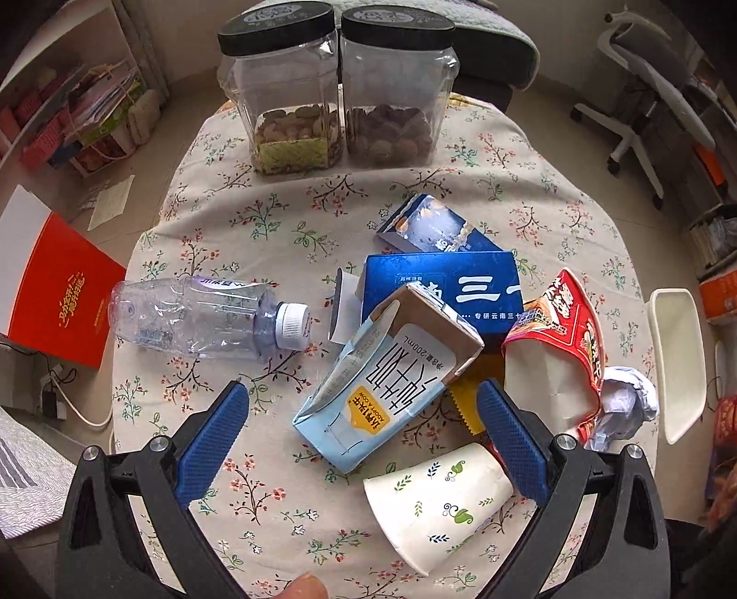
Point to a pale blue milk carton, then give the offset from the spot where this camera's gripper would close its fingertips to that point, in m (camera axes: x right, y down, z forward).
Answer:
[387, 387], offset (0.013, 0.010, 0.019)

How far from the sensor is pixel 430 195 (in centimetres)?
25.3

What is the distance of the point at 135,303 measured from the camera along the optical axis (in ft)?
0.63

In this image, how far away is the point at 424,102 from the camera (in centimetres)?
19.9

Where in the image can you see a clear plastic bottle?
[198,317]

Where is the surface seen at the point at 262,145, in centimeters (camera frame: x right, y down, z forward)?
(-9.4, -15.0, 22.6)

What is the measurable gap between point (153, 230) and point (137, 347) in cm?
12.9

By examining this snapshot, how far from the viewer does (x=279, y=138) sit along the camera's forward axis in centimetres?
22.0

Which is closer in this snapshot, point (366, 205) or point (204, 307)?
point (204, 307)

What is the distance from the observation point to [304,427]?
0.16 meters

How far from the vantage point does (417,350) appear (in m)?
0.14

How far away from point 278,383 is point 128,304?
16.1cm

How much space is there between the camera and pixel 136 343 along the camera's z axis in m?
0.19

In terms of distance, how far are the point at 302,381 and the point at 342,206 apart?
15.6cm

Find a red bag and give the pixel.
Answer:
(50, 295)

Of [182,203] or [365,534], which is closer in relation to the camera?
[365,534]

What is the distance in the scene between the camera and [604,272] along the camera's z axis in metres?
0.24

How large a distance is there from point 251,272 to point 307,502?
19.0 centimetres

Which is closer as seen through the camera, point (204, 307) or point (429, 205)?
point (204, 307)

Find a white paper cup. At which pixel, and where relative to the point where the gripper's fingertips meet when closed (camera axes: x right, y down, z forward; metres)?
(438, 502), offset (0.044, 0.080, 0.002)

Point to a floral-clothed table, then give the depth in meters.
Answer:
(276, 221), 0.246 meters

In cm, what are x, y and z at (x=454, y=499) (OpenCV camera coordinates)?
(5.4, 11.4, 13.2)

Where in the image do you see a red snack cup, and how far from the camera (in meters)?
(561,349), 0.116 meters
